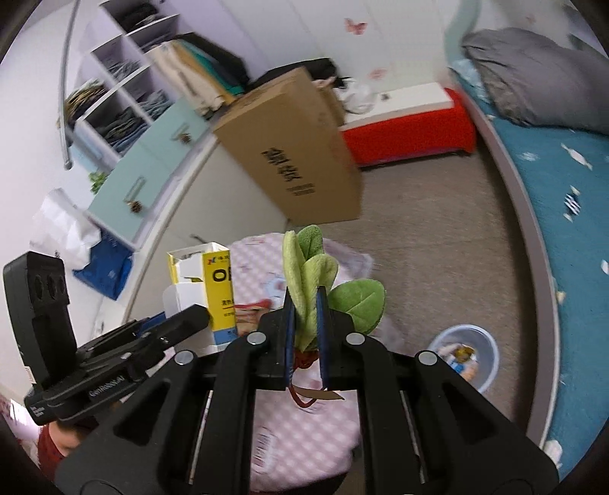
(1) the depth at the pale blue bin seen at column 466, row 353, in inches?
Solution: 24.9
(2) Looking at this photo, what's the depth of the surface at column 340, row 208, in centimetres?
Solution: 131.2
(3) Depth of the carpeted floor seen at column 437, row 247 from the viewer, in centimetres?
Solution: 101.3
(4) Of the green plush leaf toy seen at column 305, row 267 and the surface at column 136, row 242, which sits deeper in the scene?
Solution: surface at column 136, row 242
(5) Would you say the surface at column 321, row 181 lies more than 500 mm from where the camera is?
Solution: yes
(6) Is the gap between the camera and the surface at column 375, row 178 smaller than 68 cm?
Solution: no
